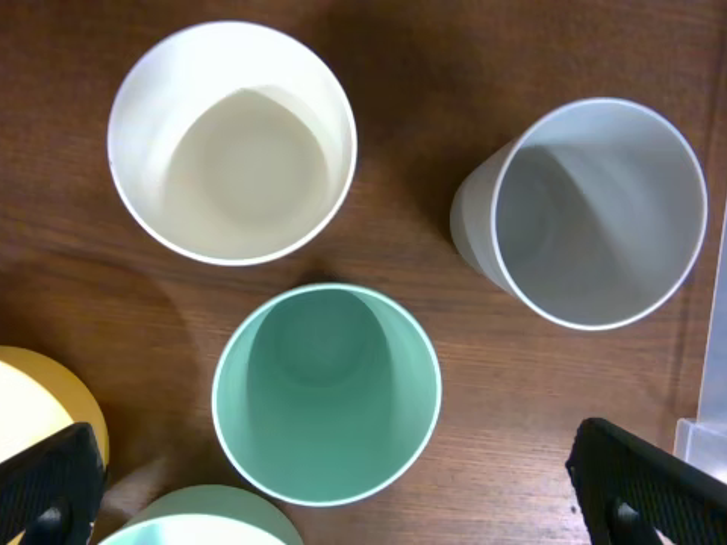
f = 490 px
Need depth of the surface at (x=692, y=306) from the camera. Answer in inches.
10.5 in, roughly.
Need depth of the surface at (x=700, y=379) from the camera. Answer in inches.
10.7 in, roughly.
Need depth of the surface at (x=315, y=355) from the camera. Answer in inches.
9.6 in, roughly.
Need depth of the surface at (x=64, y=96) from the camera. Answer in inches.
8.8 in, roughly.
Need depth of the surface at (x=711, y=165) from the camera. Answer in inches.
10.2 in, roughly.
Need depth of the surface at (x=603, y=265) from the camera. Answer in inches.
8.2 in, roughly.
